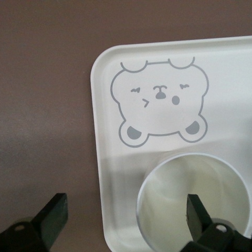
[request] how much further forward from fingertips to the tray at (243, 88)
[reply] Approx. 6.1 centimetres.
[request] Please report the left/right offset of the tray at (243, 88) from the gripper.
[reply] My estimate is 12.1 centimetres right.
